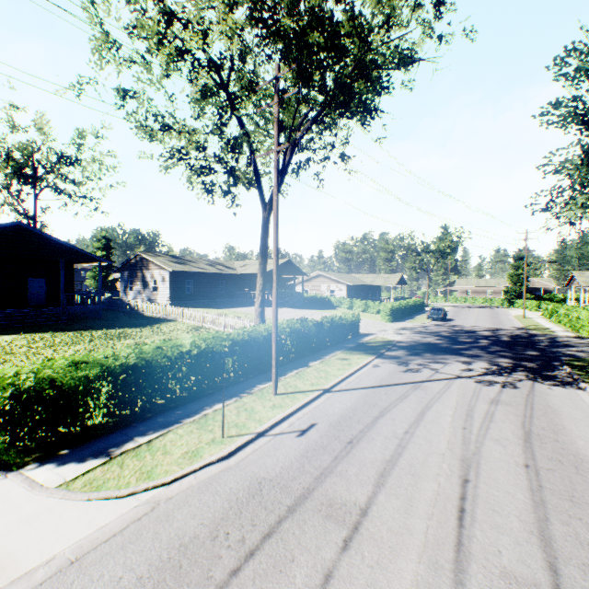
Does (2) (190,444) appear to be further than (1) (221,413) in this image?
No

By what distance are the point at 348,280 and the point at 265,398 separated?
1689 inches

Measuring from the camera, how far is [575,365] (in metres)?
15.5

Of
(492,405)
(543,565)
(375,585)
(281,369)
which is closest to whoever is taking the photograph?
(375,585)

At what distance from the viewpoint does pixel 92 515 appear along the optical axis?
5.21 metres

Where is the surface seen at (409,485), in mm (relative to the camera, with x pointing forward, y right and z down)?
(6145, 2391, 3984)

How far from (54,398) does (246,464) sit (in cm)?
503

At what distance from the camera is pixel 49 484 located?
19.4ft

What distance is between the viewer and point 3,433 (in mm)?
6223

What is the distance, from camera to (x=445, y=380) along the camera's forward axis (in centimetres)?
1310

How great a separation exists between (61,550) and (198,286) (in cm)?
3226

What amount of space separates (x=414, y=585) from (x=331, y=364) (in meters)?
11.0

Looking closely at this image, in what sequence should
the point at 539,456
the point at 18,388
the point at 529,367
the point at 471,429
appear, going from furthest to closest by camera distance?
1. the point at 529,367
2. the point at 471,429
3. the point at 539,456
4. the point at 18,388

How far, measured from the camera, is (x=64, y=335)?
1722cm

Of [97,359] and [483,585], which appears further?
[97,359]

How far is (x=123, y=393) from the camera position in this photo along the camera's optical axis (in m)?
8.42

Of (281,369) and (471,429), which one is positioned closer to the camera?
(471,429)

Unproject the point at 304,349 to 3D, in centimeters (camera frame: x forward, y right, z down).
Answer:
(1677, 55, 312)

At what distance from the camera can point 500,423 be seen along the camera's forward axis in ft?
29.5

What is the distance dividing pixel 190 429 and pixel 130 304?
25048 mm

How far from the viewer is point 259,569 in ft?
14.1

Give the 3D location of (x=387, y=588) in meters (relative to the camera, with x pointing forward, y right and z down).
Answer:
(4.04, 1.28, 4.03)

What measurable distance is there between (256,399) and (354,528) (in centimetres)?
587
